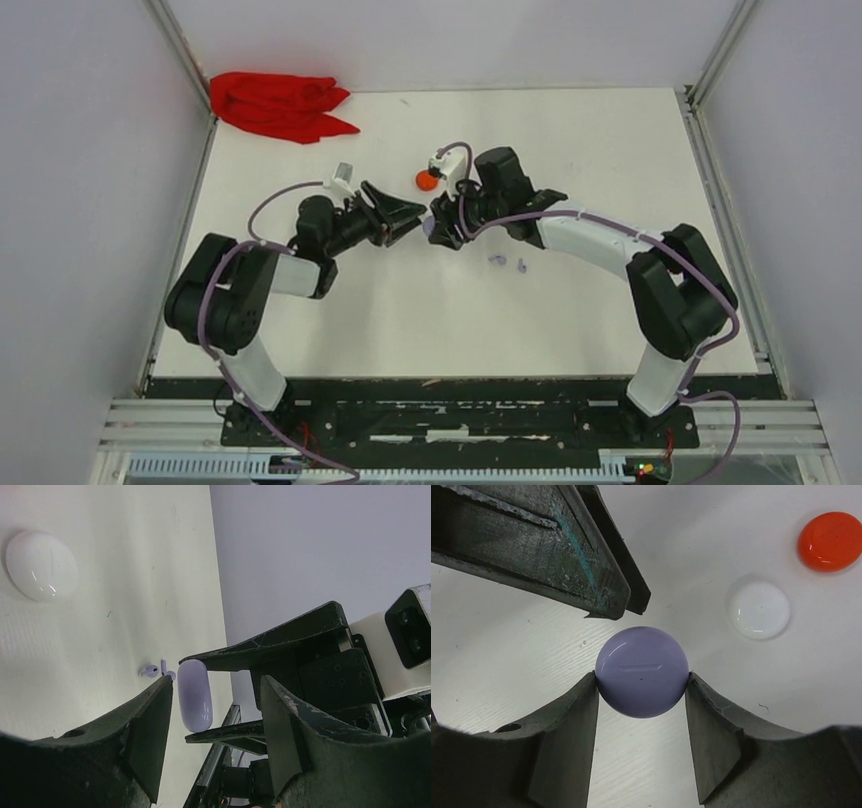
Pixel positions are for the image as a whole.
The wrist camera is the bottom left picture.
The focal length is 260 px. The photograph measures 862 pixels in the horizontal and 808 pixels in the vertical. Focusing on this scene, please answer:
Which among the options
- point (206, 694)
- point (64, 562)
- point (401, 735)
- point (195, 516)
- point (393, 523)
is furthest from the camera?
point (393, 523)

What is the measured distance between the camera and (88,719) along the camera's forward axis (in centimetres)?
22.8

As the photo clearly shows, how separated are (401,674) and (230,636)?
65.9 centimetres

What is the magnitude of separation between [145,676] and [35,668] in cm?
14.5

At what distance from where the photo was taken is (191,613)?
493mm

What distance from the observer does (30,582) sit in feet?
0.55

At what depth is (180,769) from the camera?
0.40m

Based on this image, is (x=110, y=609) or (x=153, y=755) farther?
(x=110, y=609)

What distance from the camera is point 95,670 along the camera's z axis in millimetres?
240

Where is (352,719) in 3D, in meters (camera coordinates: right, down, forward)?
(0.083, 0.046, 0.162)

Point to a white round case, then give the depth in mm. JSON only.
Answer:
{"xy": [41, 566], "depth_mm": 170}

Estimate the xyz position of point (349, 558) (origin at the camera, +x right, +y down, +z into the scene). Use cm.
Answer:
(34.9, -23.5, 69.9)

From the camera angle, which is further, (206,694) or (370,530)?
(370,530)

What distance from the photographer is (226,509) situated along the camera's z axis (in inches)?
29.23

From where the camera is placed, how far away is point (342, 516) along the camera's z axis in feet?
2.23

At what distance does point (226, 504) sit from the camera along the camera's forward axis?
2.428ft

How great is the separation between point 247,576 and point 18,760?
0.77m

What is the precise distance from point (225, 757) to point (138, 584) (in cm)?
45.9
